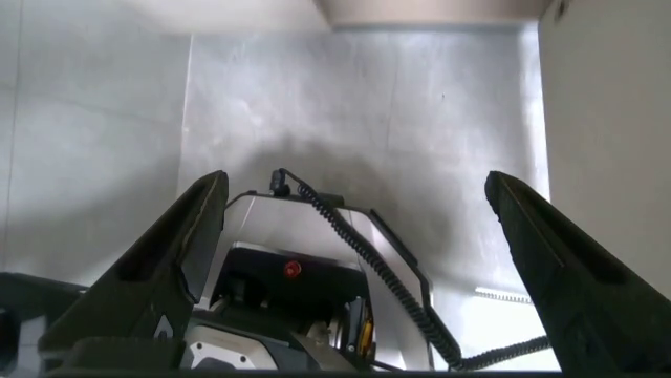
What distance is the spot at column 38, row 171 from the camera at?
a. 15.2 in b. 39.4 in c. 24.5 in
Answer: c
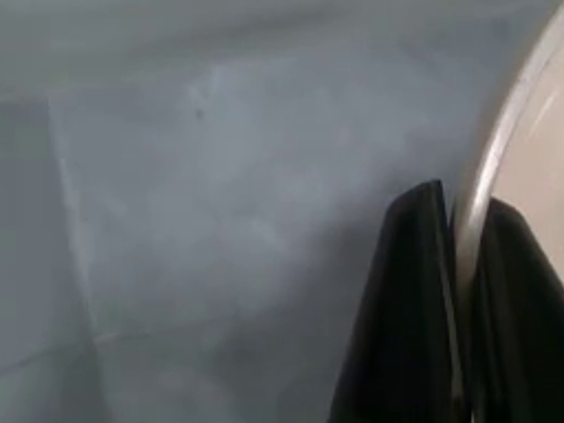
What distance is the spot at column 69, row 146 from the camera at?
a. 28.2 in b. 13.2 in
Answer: a
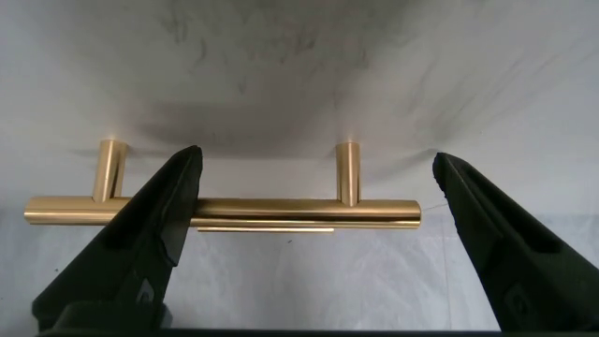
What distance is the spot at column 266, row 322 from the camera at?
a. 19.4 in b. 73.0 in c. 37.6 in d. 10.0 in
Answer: a
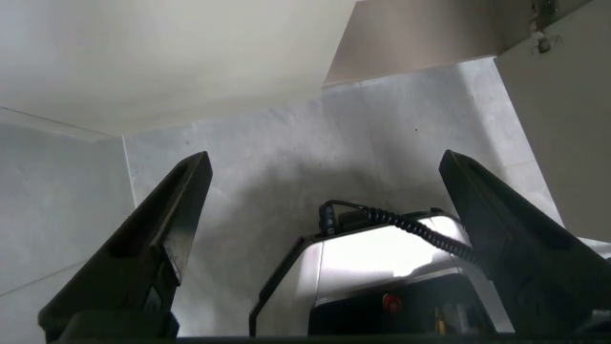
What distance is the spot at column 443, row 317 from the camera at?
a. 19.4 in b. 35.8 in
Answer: a
